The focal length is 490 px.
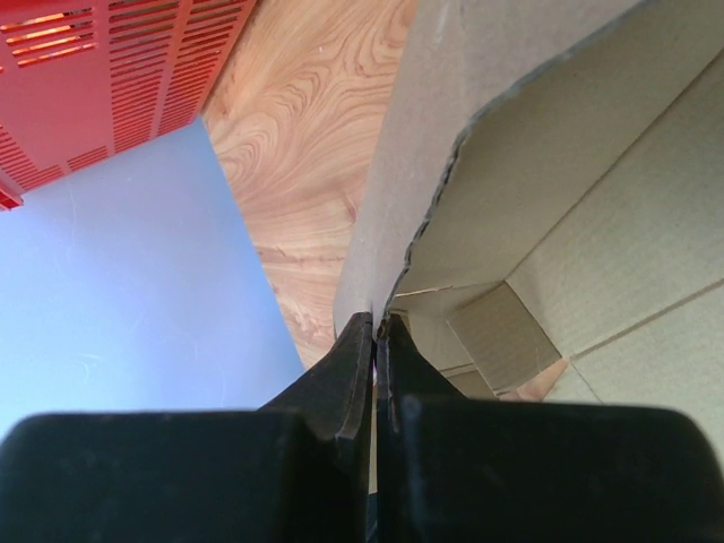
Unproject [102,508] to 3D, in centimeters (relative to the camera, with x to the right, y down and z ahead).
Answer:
(-1.6, 1.5, 3.1)

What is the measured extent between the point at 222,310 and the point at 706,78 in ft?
2.09

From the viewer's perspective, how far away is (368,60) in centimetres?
27.0

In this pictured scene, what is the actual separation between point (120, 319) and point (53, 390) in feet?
0.37

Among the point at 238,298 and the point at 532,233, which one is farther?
the point at 238,298

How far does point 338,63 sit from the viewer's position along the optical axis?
29.7 cm

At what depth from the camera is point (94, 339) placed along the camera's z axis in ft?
2.04

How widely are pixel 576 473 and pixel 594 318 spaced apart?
0.20 meters

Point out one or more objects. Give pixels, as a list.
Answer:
- thin cardboard wall (402,194)

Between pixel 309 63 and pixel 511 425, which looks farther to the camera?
pixel 309 63

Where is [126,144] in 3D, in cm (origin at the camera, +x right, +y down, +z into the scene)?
(-26.9, -14.5, 55.7)

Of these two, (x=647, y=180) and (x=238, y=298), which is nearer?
(x=647, y=180)

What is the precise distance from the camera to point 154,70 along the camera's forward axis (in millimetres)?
373

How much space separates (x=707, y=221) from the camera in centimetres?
15.0

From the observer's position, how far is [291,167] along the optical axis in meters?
0.43

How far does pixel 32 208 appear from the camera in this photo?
1.928ft

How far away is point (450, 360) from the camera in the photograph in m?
0.22

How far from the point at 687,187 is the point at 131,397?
66.7 centimetres
